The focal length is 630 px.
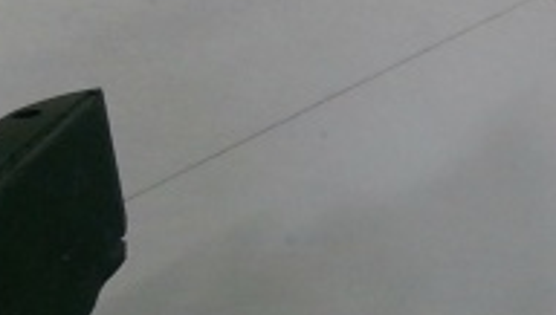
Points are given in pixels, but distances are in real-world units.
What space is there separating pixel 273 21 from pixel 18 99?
0.06m

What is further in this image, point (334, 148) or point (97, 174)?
point (334, 148)

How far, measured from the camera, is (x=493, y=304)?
0.420ft

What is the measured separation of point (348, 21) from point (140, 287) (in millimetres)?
80

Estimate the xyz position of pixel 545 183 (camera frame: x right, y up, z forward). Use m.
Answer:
(0.063, -0.006, 0.140)

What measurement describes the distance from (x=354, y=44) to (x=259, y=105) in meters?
0.03

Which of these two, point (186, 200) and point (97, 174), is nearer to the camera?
point (97, 174)

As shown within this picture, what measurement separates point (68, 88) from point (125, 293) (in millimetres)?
48

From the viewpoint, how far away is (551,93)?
0.15 m

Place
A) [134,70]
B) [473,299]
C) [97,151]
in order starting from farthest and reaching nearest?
[134,70]
[473,299]
[97,151]

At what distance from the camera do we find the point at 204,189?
0.14m

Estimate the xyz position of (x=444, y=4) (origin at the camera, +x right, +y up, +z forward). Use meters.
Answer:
(0.044, 0.040, 0.161)

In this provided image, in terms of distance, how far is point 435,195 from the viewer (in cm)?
13.8

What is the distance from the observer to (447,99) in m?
0.15

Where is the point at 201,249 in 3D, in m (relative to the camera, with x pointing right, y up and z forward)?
(-0.015, -0.019, 0.132)

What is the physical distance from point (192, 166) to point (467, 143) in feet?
0.21

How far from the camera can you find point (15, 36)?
152 millimetres

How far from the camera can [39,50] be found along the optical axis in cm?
15.0

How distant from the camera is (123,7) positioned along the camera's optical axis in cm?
15.6

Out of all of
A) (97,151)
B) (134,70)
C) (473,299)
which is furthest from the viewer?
(134,70)

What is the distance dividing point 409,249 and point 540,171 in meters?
0.04

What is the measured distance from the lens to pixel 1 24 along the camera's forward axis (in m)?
0.15
